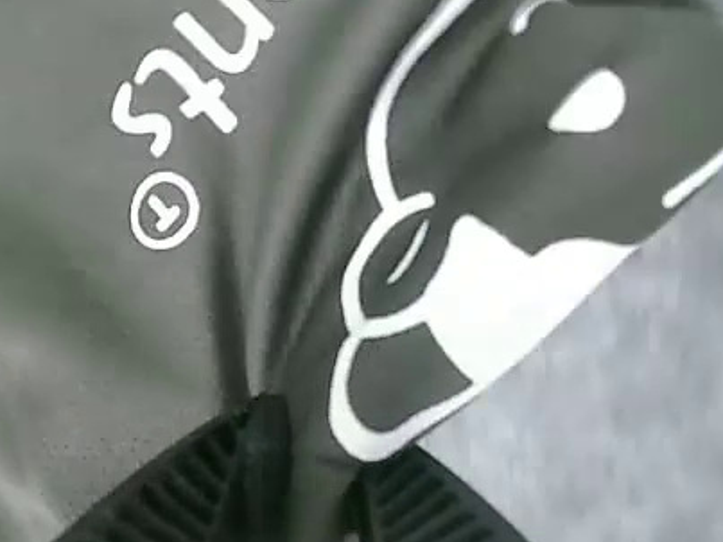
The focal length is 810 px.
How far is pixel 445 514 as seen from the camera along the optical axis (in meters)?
0.104

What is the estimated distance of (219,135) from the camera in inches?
5.80

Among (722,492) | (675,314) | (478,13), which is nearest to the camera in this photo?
(478,13)

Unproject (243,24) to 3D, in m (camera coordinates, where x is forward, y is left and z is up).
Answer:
(0.141, 0.020, 0.043)

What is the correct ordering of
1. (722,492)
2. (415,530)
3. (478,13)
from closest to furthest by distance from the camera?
(415,530), (478,13), (722,492)

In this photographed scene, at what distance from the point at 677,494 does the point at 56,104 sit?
0.172 m

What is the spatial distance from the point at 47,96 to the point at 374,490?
0.093 m

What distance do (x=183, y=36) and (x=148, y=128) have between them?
0.018 meters

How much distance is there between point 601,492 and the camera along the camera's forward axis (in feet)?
0.680

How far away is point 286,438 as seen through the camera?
4.98 inches

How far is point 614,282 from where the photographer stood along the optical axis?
18.0 cm

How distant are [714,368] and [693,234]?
0.036 m

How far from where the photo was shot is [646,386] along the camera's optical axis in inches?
7.58

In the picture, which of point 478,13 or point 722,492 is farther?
point 722,492

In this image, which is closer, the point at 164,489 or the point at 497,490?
the point at 164,489

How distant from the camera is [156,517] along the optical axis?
0.329 feet

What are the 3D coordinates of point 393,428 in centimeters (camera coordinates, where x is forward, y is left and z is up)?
(12.3, -0.5, -2.4)

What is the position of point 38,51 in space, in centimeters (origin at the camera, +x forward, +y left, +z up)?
(14.6, 5.7, 3.9)

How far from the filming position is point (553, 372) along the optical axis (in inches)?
7.53

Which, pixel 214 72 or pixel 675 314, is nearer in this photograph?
pixel 214 72

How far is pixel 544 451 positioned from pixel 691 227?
2.60 inches

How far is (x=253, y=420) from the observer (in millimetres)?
126
